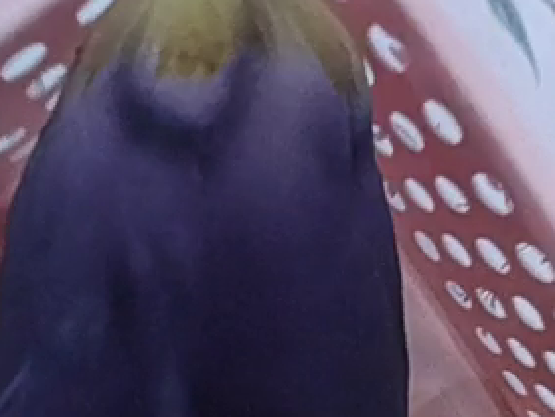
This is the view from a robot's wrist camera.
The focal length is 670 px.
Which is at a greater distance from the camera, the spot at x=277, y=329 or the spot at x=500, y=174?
The spot at x=500, y=174.
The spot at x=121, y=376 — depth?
2.3 inches.
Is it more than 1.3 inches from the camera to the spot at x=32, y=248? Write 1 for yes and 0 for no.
1
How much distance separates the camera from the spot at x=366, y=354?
2.7 inches.
